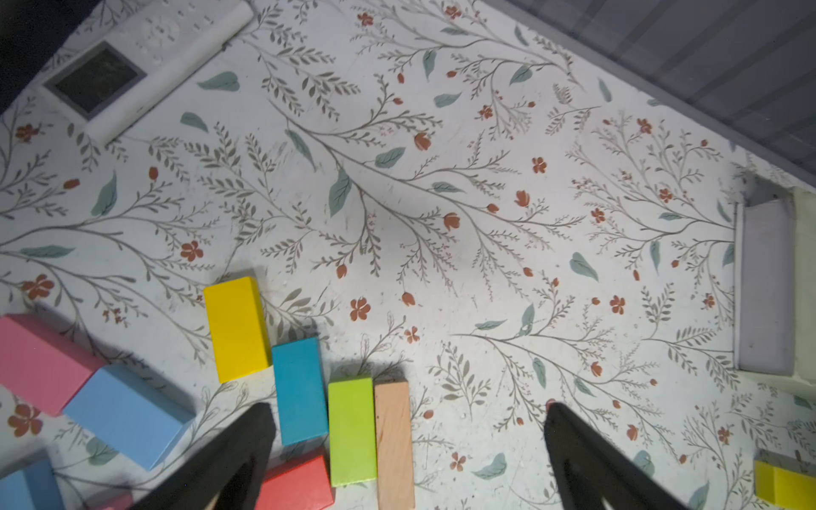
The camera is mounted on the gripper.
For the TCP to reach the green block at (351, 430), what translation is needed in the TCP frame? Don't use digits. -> left: thirty-eight millimetres / down: ninety-nine millimetres / forward: sixty millimetres
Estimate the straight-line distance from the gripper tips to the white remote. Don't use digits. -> two hundred ninety-two millimetres
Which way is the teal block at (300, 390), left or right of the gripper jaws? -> left
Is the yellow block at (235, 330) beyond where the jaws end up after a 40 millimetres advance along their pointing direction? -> yes
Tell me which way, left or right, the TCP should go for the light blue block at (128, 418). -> left
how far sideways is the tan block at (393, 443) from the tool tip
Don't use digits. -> left: ten millimetres
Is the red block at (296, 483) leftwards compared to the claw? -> yes
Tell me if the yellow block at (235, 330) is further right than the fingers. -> no
